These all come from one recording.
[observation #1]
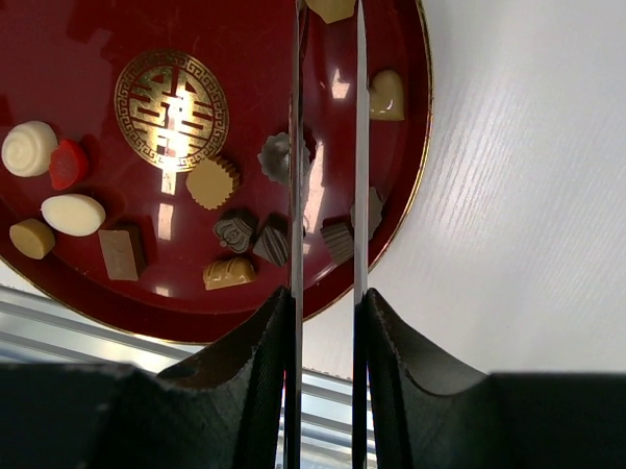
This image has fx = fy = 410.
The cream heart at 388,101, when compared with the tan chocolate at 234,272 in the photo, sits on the right.
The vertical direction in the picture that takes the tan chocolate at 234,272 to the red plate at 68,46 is up.
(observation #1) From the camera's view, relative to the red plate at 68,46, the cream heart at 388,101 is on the right.
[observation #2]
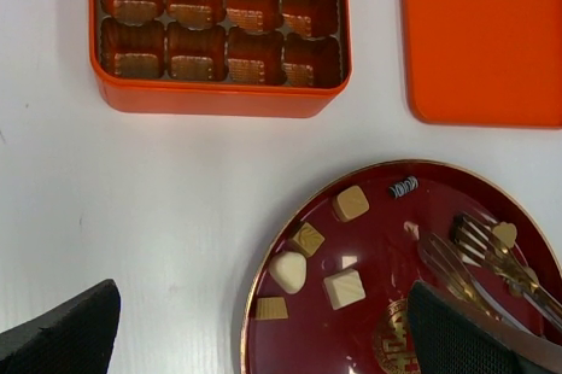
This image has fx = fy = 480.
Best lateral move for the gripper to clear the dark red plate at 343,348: left.
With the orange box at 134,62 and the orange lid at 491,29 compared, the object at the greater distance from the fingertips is the orange lid.
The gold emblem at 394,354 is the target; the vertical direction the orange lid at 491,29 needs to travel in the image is down.
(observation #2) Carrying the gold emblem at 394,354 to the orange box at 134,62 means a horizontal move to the left in the frame.
